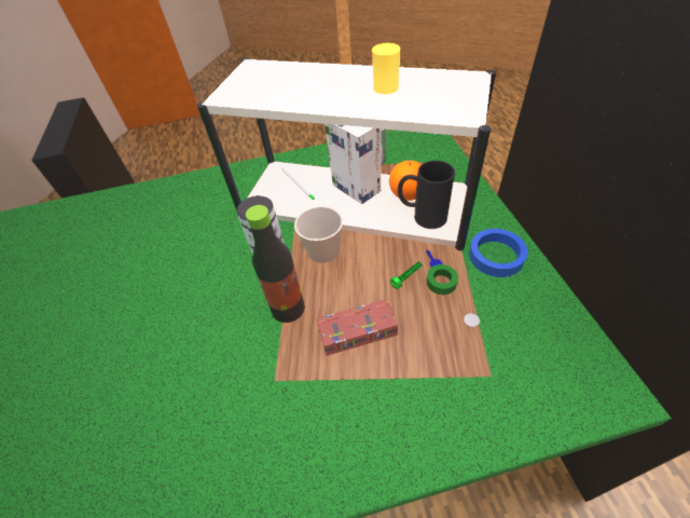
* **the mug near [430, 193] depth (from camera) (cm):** 73
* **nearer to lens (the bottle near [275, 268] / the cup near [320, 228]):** bottle
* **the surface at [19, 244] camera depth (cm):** 88
